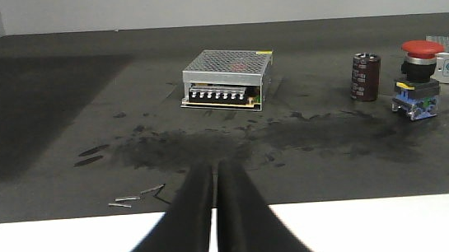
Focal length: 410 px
1. left/right distance from the fingertips to the red button
(A) 20.4 centimetres left
(B) 20.4 centimetres right
B
2. I want to know how far the red button is from the camera.
(A) 9.8 centimetres
(B) 40.4 centimetres
(C) 19.9 centimetres
B
